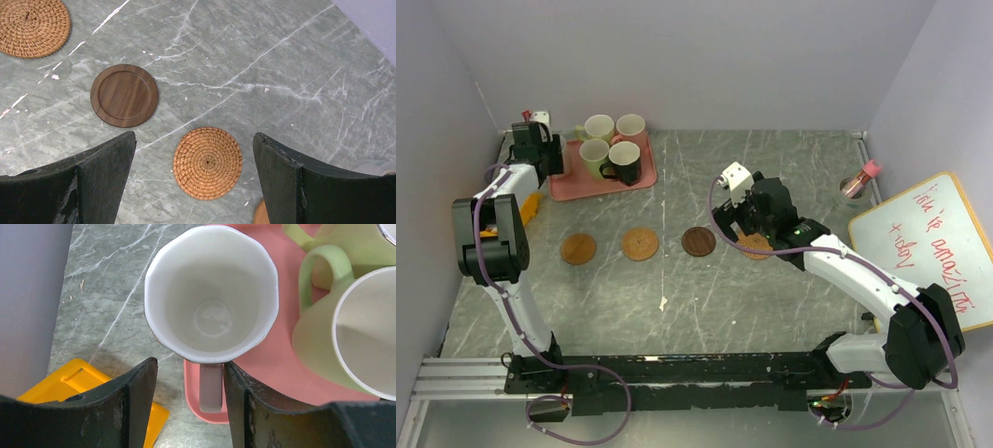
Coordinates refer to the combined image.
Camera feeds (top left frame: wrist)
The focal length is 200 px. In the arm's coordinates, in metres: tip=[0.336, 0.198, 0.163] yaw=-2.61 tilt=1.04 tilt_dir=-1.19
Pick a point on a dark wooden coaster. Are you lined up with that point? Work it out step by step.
Dark wooden coaster: pixel (124, 95)
Going straight down, the gripper lands at: (173, 139)
Error right in the picture ≈ -0.070 m
Error up in the picture ≈ 0.060 m
Picture right, in the arm's axes = (cos(yaw), sin(yaw)) = (cos(-2.61), sin(-2.61)) = (-0.862, -0.507)
Picture up, in the arm's axes = (-sin(yaw), cos(yaw)) = (0.507, -0.862)
Move = error right * picture right + error up * picture up = -0.070 * (-0.862, -0.507) + 0.060 * (0.507, -0.862) = (0.091, -0.016) m
Target = tip + move = (0.336, 0.198) + (0.091, -0.016) = (0.427, 0.182) m
Length of the move = sqrt(0.091^2 + (-0.016)^2) = 0.092 m
Lined up (within 0.02 m)? 0.092 >= 0.02, so no
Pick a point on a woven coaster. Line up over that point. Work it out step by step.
Woven coaster: pixel (208, 164)
Going straight down, the gripper lands at: (173, 139)
Error right in the picture ≈ 0.052 m
Error up in the picture ≈ -0.036 m
Picture right, in the arm's axes = (cos(yaw), sin(yaw)) = (cos(-2.61), sin(-2.61)) = (-0.862, -0.507)
Picture up, in the arm's axes = (-sin(yaw), cos(yaw)) = (0.507, -0.862)
Move = error right * picture right + error up * picture up = 0.052 * (-0.862, -0.507) + (-0.036) * (0.507, -0.862) = (-0.063, 0.005) m
Target = tip + move = (0.336, 0.198) + (-0.063, 0.005) = (0.273, 0.203) m
Length of the move = sqrt((-0.063)^2 + 0.005^2) = 0.063 m
Lined up before the move (within 0.02 m)? 0.063 >= 0.02, so no
